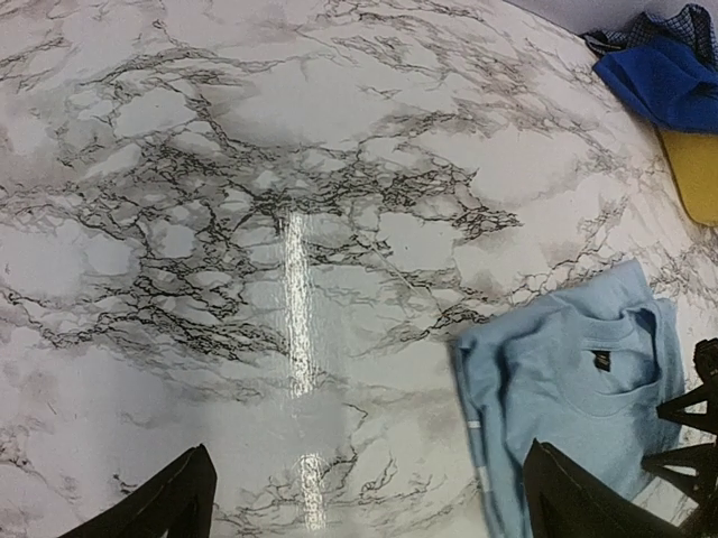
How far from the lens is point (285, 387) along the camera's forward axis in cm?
20.9

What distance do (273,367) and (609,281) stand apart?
0.30m

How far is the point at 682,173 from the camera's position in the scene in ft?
1.33

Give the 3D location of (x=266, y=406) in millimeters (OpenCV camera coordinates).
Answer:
(-57, 74, 203)

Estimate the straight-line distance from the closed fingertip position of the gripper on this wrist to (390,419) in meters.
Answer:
0.14

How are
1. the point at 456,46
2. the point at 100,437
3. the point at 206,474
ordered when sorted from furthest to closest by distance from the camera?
the point at 456,46, the point at 100,437, the point at 206,474

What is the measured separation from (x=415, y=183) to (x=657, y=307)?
29.3cm

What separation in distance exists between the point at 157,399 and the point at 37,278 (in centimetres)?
10.9

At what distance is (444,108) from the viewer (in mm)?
293

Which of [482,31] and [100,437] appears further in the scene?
[482,31]

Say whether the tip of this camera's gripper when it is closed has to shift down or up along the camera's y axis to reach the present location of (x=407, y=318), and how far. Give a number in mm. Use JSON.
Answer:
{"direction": "up", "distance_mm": 26}

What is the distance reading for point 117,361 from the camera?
7.12 inches

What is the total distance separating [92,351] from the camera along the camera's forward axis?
17.7 cm

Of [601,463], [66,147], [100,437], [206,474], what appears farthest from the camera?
[601,463]

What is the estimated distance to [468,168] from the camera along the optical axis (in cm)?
28.5

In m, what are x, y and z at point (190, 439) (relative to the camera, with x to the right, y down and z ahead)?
(-0.100, 0.093, 0.185)

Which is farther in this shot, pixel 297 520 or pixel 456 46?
pixel 456 46

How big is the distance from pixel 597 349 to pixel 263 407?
0.27m

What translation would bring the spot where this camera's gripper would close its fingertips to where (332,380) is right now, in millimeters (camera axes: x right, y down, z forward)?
(-21, 9, 125)

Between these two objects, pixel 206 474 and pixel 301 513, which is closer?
pixel 206 474

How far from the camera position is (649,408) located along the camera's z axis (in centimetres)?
29.0

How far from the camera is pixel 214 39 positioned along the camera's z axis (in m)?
0.24

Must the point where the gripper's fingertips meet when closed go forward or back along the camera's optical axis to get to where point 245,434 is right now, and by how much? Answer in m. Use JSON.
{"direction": "forward", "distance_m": 0.103}

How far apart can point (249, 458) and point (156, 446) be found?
0.06 metres

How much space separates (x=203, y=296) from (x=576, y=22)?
0.61 m

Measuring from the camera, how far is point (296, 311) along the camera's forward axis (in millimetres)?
221

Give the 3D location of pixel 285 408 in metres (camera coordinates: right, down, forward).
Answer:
(-0.047, 0.076, 0.206)
